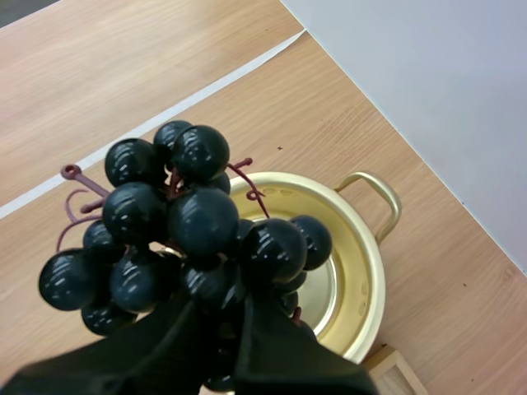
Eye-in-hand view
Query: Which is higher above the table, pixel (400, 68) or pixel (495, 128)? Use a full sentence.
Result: Of pixel (400, 68) and pixel (495, 128), pixel (495, 128) is higher.
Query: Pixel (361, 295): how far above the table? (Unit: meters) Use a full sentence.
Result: Measured up from the table, pixel (361, 295) is at 0.07 metres.
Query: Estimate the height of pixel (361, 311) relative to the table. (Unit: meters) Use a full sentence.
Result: Measured up from the table, pixel (361, 311) is at 0.07 metres.
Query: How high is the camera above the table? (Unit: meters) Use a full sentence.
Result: The camera is 0.31 metres above the table.
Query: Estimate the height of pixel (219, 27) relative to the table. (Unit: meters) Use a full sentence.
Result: Relative to the table, the height of pixel (219, 27) is 0.00 metres.
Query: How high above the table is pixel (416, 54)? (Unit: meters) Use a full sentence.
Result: Measured up from the table, pixel (416, 54) is at 0.09 metres.
